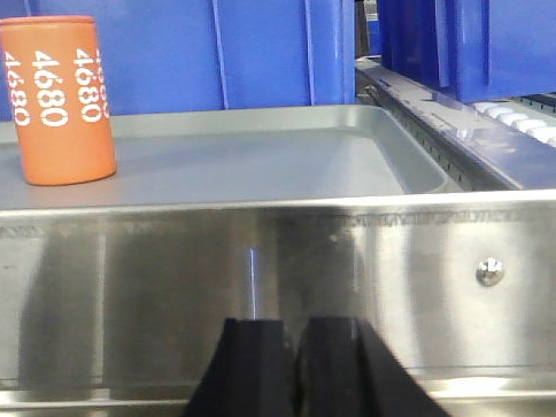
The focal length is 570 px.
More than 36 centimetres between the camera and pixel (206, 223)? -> No.
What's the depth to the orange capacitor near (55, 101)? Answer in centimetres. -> That's 27.9 centimetres.
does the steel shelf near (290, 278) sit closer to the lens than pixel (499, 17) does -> Yes.
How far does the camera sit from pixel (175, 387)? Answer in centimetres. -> Around 21.3 centimetres.
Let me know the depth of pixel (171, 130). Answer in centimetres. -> 43.4 centimetres, roughly.
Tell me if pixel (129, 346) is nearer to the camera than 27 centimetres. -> Yes.
